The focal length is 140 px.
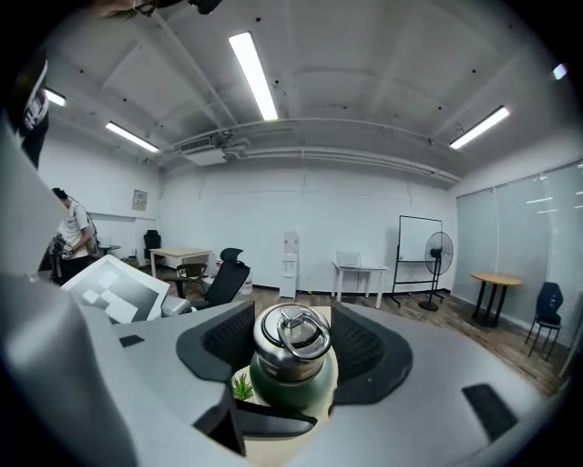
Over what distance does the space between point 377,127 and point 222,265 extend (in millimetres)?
3454

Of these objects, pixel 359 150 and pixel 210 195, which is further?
pixel 210 195

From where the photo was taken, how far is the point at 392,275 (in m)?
2.45

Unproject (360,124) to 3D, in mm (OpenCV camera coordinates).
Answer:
(1275, -2110, 2061)

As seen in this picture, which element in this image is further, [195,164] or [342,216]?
[195,164]

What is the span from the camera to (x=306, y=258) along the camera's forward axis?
2.65 meters

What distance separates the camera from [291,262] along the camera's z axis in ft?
8.09

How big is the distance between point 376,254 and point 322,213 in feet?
4.43

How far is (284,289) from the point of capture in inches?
97.15

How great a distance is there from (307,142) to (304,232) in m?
1.88

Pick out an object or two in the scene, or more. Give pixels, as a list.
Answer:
- steel lid [292, 336]

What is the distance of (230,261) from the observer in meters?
1.25

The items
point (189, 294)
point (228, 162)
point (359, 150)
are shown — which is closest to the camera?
point (189, 294)

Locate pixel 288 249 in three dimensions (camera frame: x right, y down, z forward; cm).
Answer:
(-9.4, 26.9, 258.4)

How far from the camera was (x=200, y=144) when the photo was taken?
6.818 feet

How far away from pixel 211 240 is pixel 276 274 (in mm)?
1679

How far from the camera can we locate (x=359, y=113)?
2.04 meters

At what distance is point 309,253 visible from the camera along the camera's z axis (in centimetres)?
264.5
